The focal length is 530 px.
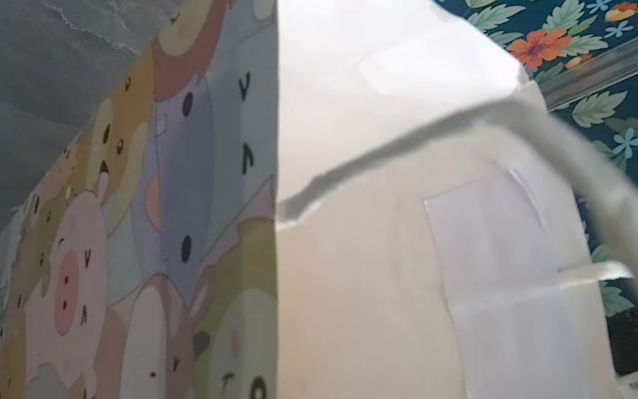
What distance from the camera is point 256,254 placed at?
92 millimetres

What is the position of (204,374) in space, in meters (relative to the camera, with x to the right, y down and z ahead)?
(-0.022, 0.031, 0.098)

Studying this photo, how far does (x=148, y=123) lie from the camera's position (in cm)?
14.4

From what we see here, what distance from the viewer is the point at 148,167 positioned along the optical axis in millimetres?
139

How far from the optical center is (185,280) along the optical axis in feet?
0.36

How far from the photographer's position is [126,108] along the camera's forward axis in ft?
0.52

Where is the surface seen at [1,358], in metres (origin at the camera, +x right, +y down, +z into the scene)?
(-0.151, 0.071, 0.230)

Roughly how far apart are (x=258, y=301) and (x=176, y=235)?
0.130 ft

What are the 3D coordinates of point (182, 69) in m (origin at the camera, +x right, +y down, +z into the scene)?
(-0.036, -0.031, 0.133)

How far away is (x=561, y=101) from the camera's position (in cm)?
87.9

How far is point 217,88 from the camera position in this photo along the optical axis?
0.385 ft

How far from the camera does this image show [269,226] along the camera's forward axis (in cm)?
9.1

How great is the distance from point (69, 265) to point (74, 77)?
0.23m

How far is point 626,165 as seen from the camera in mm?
819
